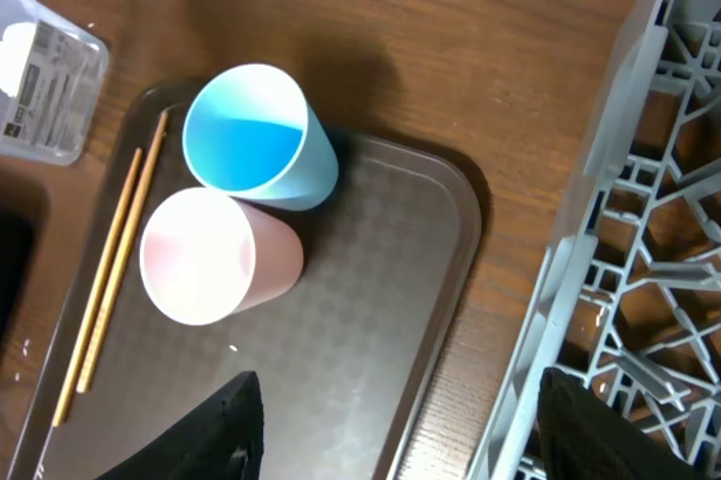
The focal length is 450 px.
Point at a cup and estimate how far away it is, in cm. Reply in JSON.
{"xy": [258, 148], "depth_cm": 30.6}
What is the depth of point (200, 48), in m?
0.361
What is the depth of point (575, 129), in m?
0.291
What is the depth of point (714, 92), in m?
0.247
